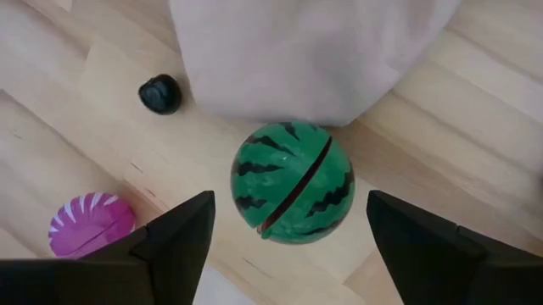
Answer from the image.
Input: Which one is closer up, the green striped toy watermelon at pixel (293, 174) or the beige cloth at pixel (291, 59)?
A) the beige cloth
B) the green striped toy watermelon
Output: B
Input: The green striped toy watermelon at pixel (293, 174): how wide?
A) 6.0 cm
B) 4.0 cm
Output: A
